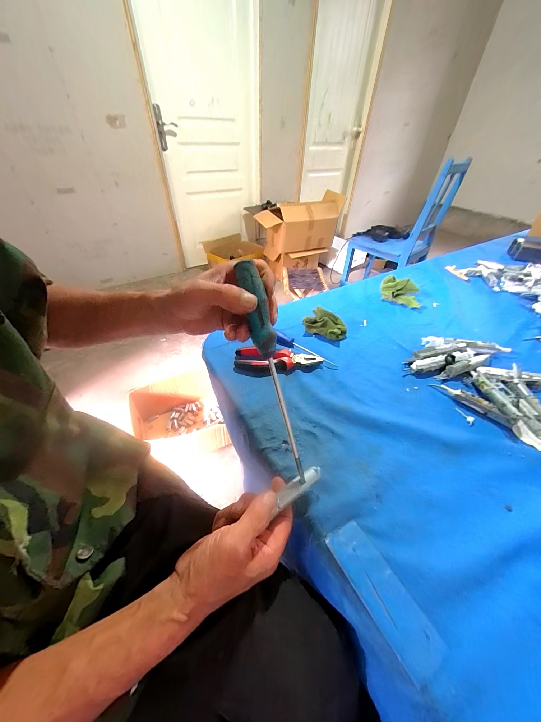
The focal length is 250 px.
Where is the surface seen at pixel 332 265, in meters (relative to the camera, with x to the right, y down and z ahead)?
(0.556, -0.861, 2.229)

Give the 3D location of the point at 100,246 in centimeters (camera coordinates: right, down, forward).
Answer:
(-122.2, -82.5, 177.5)

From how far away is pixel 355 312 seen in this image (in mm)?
617

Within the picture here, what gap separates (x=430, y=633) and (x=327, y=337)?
426 mm

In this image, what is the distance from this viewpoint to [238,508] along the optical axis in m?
0.272

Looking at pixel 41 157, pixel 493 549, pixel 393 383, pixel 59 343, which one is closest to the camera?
pixel 493 549

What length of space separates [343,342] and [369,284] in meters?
0.288

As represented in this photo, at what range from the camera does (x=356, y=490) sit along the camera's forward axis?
302mm

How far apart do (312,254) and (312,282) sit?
0.609 m

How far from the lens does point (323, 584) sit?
0.862 feet

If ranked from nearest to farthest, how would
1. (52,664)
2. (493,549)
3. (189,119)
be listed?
(52,664)
(493,549)
(189,119)

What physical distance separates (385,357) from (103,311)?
479 mm

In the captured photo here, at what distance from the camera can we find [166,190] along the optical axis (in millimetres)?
1886

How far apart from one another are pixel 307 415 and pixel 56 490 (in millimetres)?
314

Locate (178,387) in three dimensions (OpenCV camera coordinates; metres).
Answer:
(-0.411, 0.120, 1.107)

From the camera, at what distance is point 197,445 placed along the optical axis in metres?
0.919

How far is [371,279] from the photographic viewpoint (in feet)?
2.376

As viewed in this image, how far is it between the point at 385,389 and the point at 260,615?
0.346 m

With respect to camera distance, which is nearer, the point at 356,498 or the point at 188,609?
the point at 188,609

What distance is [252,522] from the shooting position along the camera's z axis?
0.801ft

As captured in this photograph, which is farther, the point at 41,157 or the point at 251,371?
the point at 41,157

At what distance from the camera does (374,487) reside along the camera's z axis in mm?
306

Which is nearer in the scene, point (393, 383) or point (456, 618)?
point (456, 618)
